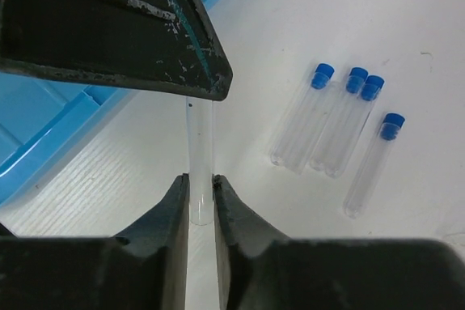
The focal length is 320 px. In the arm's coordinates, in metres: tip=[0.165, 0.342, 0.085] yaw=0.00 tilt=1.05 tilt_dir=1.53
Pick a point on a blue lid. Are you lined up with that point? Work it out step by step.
Blue lid: pixel (374, 83)
Going straight down, the gripper lands at: (195, 186)
Gap right in the image: about 0.133 m
Gap up in the image: about 0.076 m
Image right, in the arm's axes = (cos(yaw), sin(yaw)) = (cos(0.00), sin(0.00)) = (1.000, 0.000)
Image up, in the arm's axes = (-sin(yaw), cos(yaw)) = (0.000, 1.000)
Move = gap right * image right + gap up * image up = 0.133 * (1.000, 0.000) + 0.076 * (0.000, 1.000) = (0.133, 0.076) m
New position = tip + move = (0.165, 0.342) + (0.133, 0.076) = (0.298, 0.418) m
Distance to move = sqrt(0.133^2 + 0.076^2) = 0.153 m
Lined up (within 0.02 m)? 0.153 >= 0.02, so no
